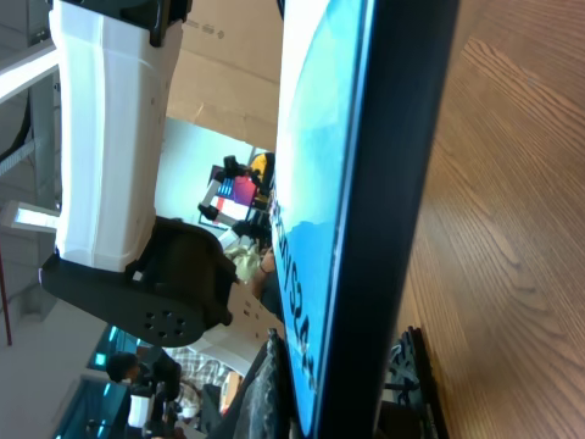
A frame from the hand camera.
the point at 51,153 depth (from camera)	3748 millimetres.
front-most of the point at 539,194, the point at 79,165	The point at 79,165.
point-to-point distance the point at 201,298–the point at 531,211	377 millimetres.
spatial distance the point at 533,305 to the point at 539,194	127 millimetres.
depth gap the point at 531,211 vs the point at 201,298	128 millimetres.
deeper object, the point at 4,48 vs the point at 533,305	The point at 4,48.
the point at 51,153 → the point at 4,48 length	924 millimetres.
